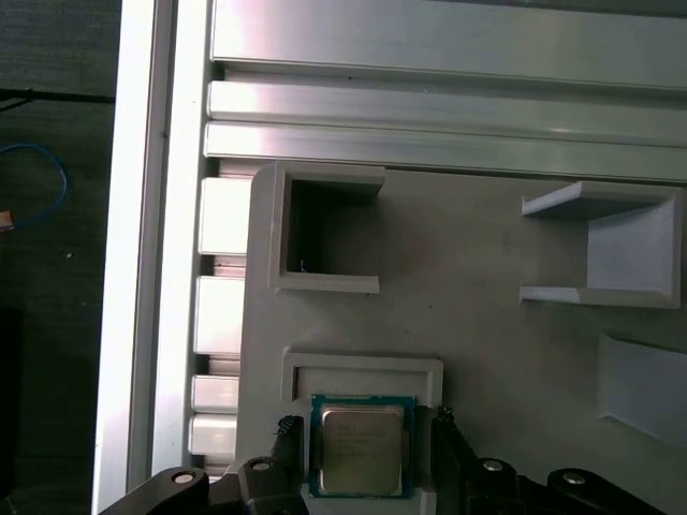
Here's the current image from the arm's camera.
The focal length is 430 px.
> How far away from the viewer does the point at (x=295, y=298) sit? A rough figure will do.
about 17 centimetres
> From the flat square silvery cpu near (x=362, y=449), how far is the point at (x=493, y=302)? A rough figure will do.
about 8 centimetres
> Which object has the greater depth, the flat square silvery cpu near (x=362, y=449) or the point at (x=652, y=150)?
the point at (x=652, y=150)
> Please tell me whether the point at (x=443, y=499) or the point at (x=484, y=212) is farther from the camera.
the point at (x=484, y=212)
